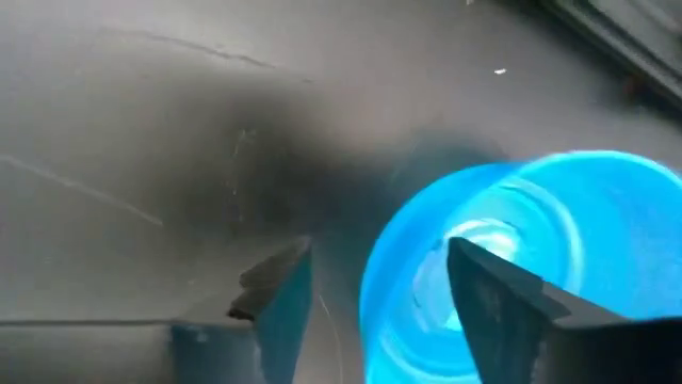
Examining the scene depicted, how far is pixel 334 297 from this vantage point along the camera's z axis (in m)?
0.12

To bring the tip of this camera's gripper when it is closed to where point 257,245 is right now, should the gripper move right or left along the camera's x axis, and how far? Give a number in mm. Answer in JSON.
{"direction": "left", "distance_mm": 37}

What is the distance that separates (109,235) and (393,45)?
9.8cm

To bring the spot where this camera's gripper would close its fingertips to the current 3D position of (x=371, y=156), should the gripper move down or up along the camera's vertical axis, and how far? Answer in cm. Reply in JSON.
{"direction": "up", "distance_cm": 3.0}

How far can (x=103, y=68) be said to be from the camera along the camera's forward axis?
0.09 m

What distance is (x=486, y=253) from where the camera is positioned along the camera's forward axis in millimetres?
89

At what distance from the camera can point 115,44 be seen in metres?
0.09

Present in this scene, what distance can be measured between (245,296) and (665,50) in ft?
0.51

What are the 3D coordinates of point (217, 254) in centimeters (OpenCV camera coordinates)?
(-3.8, 1.9, 10.6)

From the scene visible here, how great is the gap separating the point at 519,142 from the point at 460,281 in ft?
0.18

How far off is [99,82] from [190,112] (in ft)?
0.07

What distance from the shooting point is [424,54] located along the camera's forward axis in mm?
103

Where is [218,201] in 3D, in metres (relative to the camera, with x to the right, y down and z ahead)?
(-0.036, 0.002, 0.101)

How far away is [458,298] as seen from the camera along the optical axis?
9.5cm

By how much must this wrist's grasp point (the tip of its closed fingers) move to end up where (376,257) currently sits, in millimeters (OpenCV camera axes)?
(1, 2, 4)

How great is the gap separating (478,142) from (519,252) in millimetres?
46

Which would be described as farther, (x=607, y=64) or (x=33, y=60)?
(x=607, y=64)

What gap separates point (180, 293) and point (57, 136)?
0.176 ft

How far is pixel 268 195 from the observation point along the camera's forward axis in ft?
0.34

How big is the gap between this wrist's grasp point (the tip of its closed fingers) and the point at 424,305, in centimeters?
3.1

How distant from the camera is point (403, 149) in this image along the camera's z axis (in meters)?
0.11

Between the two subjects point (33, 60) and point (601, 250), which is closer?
point (33, 60)

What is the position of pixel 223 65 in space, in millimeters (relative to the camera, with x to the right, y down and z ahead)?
(-32, -35, 94)

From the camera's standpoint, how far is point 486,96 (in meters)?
0.11
